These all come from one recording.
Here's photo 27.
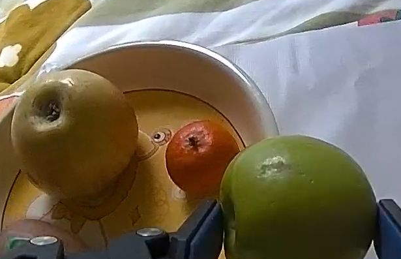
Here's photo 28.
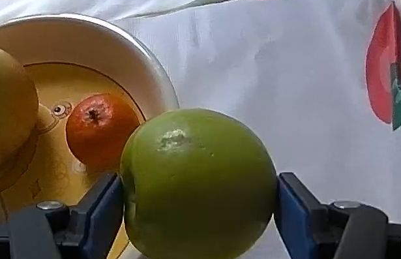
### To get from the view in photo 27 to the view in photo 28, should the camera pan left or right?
right

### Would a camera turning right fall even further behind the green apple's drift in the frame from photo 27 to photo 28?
yes

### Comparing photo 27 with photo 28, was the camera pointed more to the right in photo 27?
no

